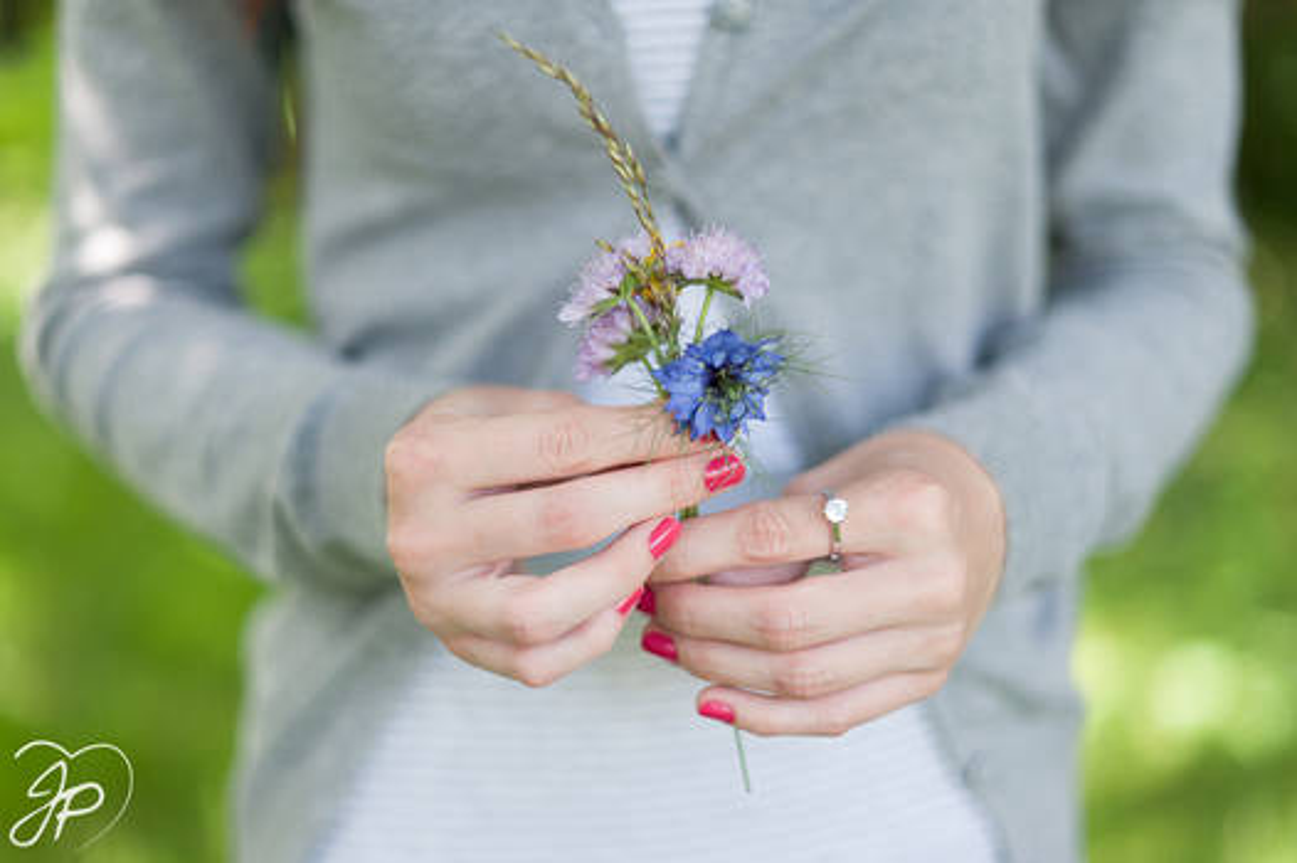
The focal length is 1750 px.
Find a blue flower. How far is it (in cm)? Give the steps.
Location: (718, 383)
Endpoints: (669, 413), (777, 353)
Size in the image = sqrt((777 - 669)^2 + (413 - 353)^2) = 124 px
Real size ≈ 3.0 cm
Depth = focal length * real size / size in the image = 1750 * 3.0 / 124 = 42.3 cm
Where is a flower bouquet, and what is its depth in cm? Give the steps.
Location: (657, 321)
Endpoints: (501, 33), (745, 787)
Size in the image = sqrt((745 - 501)^2 + (787 - 33)^2) = 792 px
Real size ≈ 19.4 cm
Depth = focal length * real size / size in the image = 1750 * 19.4 / 792 = 42.9 cm
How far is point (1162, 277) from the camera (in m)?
0.588
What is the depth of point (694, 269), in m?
0.427
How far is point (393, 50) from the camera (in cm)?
50.8
